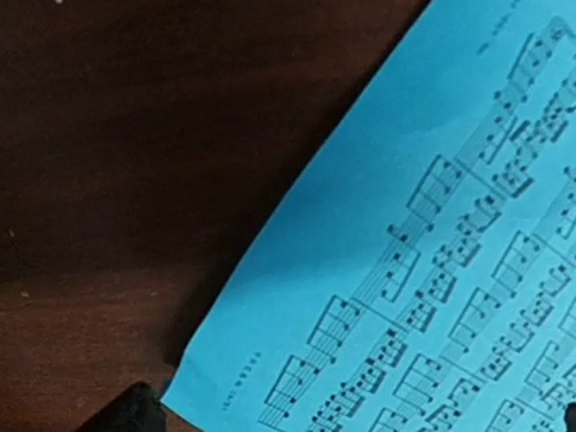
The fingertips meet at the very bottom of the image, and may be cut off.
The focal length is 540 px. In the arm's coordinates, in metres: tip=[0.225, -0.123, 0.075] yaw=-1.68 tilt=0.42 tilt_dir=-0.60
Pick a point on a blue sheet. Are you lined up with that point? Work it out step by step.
Blue sheet: pixel (530, 221)
Where the gripper would land: (321, 302)
Error right in the image ≈ 0.071 m
Error up in the image ≈ 0.021 m
Image right, in the arm's axes = (cos(yaw), sin(yaw)) = (cos(-1.68), sin(-1.68)) = (-0.109, -0.994)
Image up, in the arm's axes = (-sin(yaw), cos(yaw)) = (0.994, -0.109)
Move = error right × image right + error up × image up = 0.071 × (-0.109, -0.994) + 0.021 × (0.994, -0.109) = (0.013, -0.073) m
Target = tip + move = (0.225, -0.123) + (0.013, -0.073) = (0.238, -0.196) m
Distance to move = √(0.013² + (-0.073)²) = 0.074 m
Lined up (within 0.02 m)? 0.074 ≥ 0.02, so no
